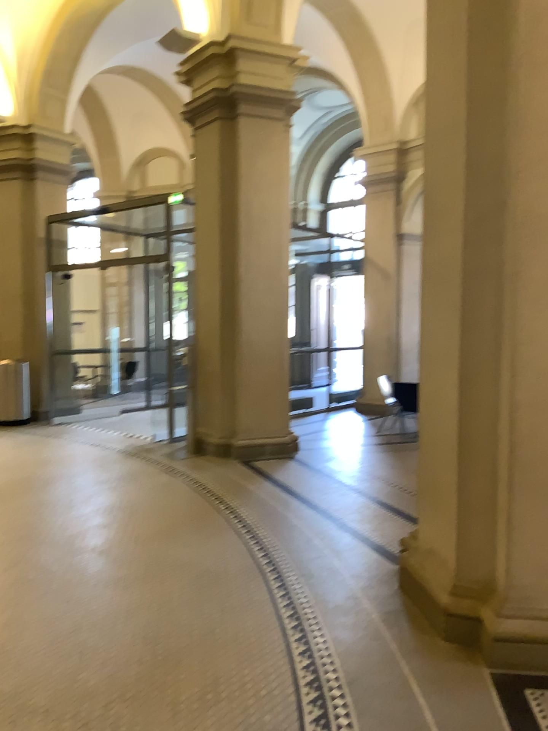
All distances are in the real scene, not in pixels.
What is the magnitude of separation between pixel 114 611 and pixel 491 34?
11.3 feet

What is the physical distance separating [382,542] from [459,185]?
253cm

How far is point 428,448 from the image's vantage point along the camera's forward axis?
327 centimetres

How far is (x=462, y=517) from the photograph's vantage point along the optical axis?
301cm

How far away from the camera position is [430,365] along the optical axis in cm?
325

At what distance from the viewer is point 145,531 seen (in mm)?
4516

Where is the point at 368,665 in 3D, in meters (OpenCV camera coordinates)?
(0.44, 1.40, 2.77)

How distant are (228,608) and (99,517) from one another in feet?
6.21

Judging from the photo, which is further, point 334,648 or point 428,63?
point 428,63

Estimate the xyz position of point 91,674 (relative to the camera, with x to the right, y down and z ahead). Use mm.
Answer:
(-803, 1399, 2686)

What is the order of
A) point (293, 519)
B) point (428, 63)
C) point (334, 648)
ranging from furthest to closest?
point (293, 519) → point (428, 63) → point (334, 648)

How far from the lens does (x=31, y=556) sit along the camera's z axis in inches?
158

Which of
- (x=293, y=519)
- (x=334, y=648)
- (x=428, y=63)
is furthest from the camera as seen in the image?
(x=293, y=519)

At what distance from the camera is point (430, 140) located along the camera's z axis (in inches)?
124

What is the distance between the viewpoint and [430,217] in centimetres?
317

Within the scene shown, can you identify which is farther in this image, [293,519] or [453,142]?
[293,519]

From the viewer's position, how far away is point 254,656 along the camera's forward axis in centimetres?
283

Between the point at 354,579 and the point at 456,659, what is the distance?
952 mm

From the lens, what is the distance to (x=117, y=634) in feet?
9.96

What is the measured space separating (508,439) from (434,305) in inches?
31.2

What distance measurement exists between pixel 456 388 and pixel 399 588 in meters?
1.31

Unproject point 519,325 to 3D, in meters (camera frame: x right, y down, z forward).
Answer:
(1.09, -0.14, 2.68)
